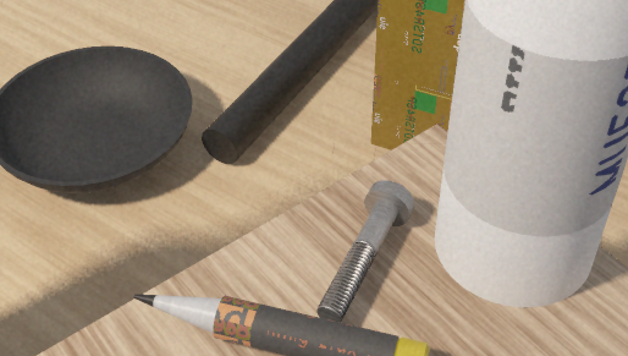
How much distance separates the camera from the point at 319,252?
35.5cm

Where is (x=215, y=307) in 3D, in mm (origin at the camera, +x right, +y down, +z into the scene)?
(-35, 46, 320)

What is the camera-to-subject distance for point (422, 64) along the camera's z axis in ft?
1.541

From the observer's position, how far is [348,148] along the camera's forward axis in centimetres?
52.4

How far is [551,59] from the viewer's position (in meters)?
0.256

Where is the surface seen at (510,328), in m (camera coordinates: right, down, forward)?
(0.070, 0.054, 0.331)

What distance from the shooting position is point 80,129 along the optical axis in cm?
53.2

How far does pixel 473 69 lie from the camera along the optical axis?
280 millimetres

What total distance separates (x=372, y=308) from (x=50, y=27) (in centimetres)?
37.3

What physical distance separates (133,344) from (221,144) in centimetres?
19.6

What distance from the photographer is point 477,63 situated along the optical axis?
276mm

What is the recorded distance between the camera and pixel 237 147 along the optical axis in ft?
1.644

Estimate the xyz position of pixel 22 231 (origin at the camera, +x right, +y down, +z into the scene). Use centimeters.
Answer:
(-15.8, 2.9, 48.1)

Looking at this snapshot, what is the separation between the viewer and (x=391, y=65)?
0.479 metres
